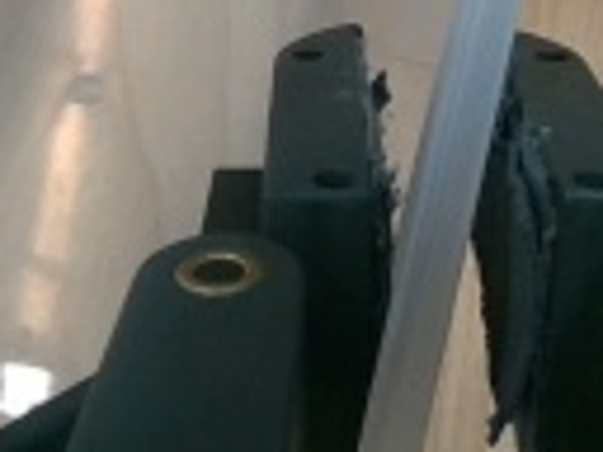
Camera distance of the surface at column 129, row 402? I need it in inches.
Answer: The camera is 2.6 in from the surface at column 129, row 402.
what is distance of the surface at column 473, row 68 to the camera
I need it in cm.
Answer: 9.0 cm from the camera.
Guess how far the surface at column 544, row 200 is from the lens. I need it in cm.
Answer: Looks like 8.4 cm.
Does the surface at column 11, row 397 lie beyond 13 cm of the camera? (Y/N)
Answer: Y.
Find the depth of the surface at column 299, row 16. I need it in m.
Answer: Approximately 0.186 m.
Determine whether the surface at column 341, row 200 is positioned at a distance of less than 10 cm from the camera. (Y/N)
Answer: Y.
